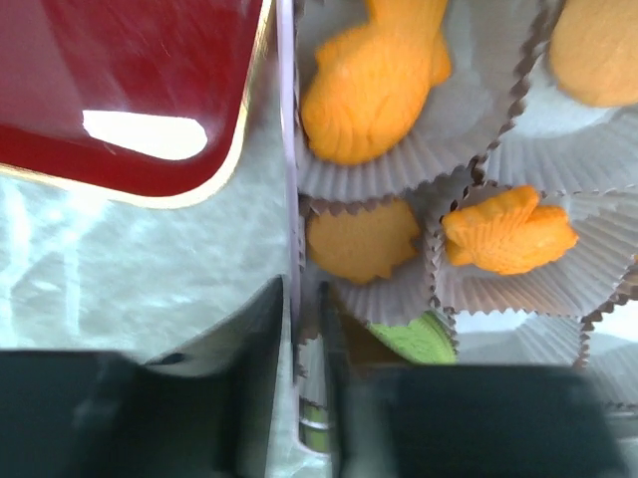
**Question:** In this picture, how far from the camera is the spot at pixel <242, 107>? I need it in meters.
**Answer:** 0.118 m.

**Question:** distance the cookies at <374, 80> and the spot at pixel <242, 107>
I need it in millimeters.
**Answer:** 40 mm.

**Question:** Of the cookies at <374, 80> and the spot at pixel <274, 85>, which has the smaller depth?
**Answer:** The cookies at <374, 80>.

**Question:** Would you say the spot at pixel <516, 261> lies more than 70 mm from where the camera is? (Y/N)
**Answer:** Y.

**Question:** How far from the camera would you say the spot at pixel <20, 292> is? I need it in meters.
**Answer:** 0.176 m.

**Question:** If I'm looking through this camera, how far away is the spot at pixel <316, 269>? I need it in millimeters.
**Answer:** 152 mm.

